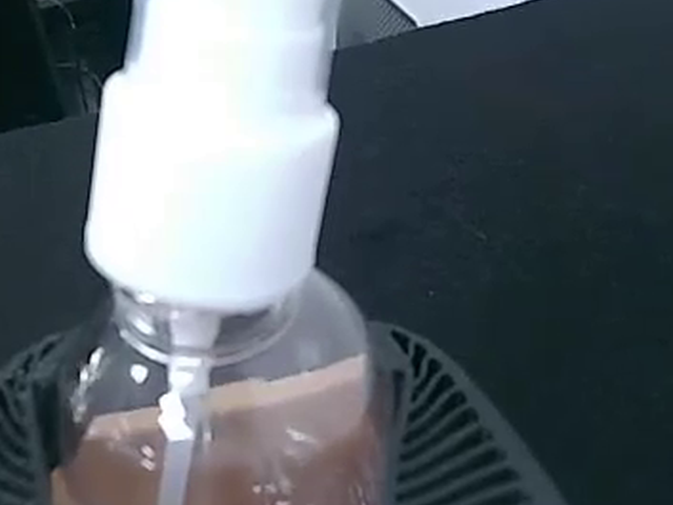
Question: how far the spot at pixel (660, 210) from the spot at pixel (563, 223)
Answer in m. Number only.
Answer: 0.024

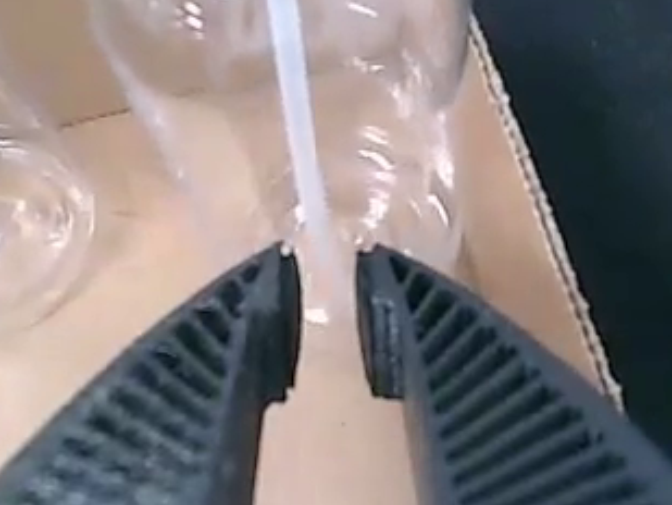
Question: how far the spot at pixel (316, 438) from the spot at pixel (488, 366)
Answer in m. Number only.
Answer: 0.059

